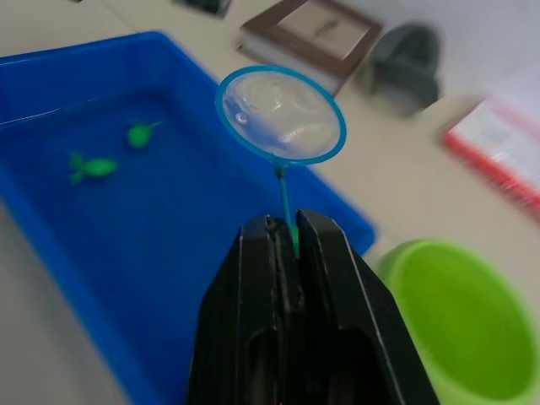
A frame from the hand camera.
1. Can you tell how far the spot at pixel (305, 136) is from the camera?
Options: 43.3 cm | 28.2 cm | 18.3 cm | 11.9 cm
18.3 cm
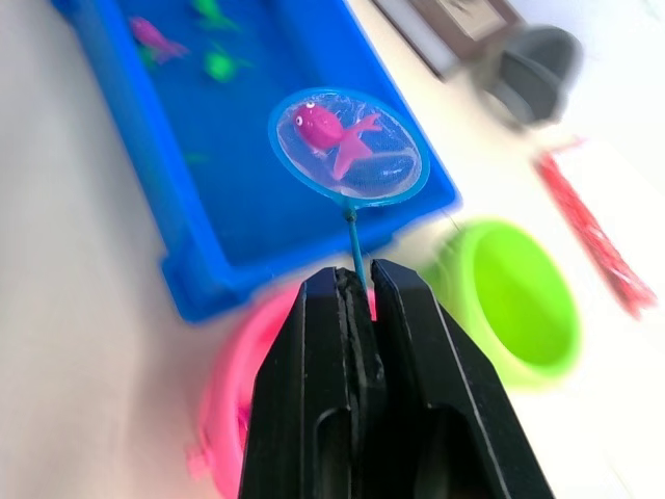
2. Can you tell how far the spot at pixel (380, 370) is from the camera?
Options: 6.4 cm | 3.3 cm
6.4 cm
